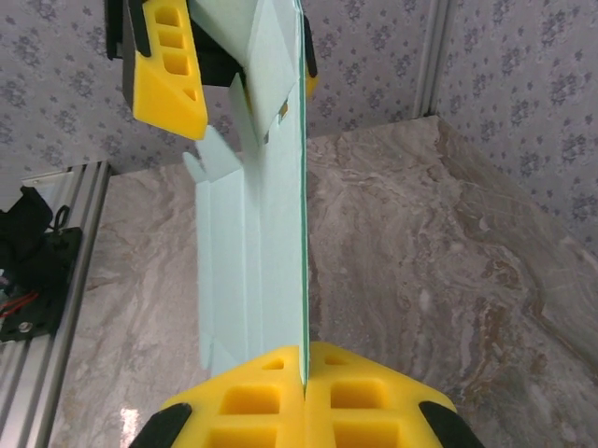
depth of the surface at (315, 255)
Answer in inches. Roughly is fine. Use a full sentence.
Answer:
The surface at (315, 255) is at a depth of 21 in.
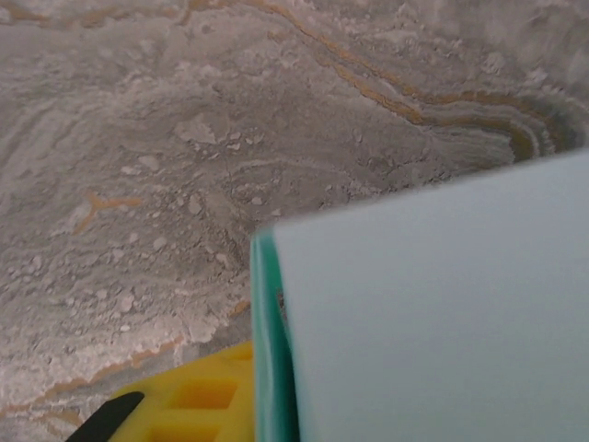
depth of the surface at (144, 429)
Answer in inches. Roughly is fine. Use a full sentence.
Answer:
The surface at (144, 429) is at a depth of 2 in.
